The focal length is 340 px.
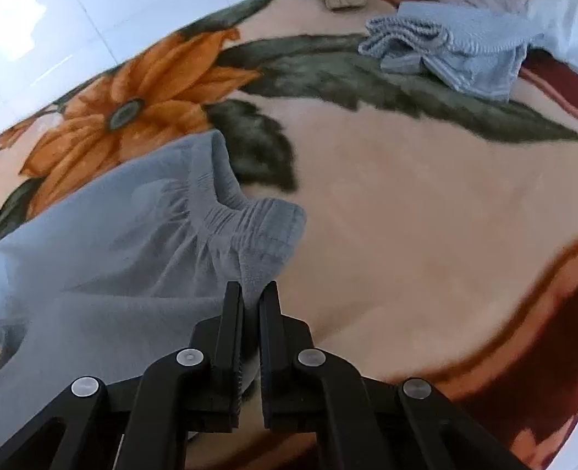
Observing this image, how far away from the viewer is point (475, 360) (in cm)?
19.2

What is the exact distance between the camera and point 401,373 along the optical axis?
0.20m

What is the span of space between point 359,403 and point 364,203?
203 millimetres

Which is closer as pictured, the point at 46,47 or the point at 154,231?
the point at 154,231

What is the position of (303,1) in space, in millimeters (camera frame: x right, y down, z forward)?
(38, -438, 530)

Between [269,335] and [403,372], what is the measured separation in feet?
0.48

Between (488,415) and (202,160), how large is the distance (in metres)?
0.33

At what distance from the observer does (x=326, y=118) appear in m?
0.32

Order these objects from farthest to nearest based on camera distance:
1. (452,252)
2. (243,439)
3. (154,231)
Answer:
1. (154,231)
2. (452,252)
3. (243,439)

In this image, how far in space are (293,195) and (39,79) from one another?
0.81m

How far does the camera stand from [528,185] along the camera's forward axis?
23.1 cm

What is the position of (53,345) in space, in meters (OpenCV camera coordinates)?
(-0.205, 0.105, 0.237)

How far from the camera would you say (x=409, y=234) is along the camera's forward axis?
24.0 centimetres

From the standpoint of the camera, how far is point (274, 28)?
0.51 m

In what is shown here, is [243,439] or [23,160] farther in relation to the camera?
[23,160]

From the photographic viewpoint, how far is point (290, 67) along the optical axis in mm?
416

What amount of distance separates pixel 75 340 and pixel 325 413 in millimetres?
259

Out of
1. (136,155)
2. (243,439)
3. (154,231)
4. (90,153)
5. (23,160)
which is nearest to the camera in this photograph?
(243,439)

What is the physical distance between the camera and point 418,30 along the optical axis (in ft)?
0.94

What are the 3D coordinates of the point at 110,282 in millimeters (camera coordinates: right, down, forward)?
(-154, 44, 266)

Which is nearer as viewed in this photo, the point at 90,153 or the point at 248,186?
the point at 248,186

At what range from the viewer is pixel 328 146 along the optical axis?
29.5 centimetres

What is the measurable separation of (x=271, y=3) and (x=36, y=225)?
575 millimetres
